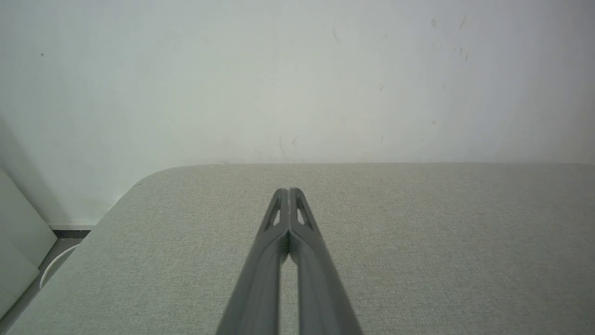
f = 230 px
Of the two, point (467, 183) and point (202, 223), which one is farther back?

Looks like point (467, 183).

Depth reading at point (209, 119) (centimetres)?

It's roughly 56.3 cm from the lens.

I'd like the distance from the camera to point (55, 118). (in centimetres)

Approximately 54.6 cm.

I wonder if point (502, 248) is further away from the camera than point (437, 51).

no

